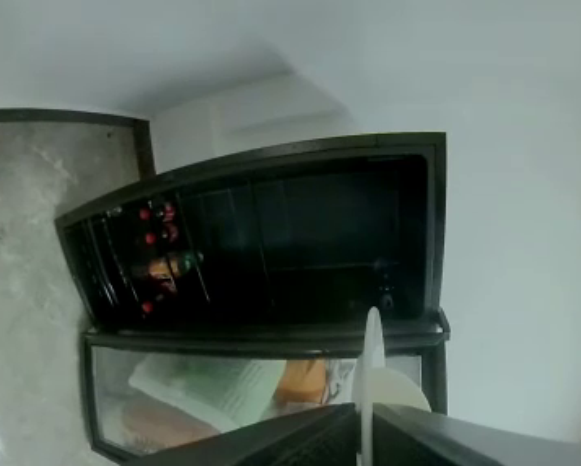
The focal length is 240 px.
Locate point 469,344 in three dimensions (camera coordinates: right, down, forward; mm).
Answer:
(730, 451, 762)

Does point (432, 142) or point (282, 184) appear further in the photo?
point (282, 184)

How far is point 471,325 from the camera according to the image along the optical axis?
0.75 metres

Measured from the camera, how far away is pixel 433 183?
36.1 cm

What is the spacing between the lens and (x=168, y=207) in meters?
0.76

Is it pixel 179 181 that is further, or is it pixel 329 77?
pixel 329 77

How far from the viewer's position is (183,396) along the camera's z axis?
1.825 feet

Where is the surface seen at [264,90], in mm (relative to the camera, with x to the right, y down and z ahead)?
(-104, -475, 822)

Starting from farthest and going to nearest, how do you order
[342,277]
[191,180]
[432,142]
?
1. [342,277]
2. [191,180]
3. [432,142]

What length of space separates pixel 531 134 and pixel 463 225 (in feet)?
1.45

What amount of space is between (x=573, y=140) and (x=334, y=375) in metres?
1.38

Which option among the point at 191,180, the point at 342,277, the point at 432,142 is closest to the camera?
the point at 432,142

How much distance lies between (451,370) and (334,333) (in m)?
0.81

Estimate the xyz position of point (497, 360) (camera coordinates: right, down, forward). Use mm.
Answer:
(897, 549, 728)

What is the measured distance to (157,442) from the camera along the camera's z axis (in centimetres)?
52.4

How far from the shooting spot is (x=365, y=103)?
752 millimetres

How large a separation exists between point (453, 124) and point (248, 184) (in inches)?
26.97

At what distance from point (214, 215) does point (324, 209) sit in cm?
35.6

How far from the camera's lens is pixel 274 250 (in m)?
0.80

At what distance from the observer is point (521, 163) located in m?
0.63

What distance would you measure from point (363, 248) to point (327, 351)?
14.85 inches

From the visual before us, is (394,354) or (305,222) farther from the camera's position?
(305,222)

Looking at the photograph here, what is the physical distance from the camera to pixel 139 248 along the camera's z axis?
73.5 cm
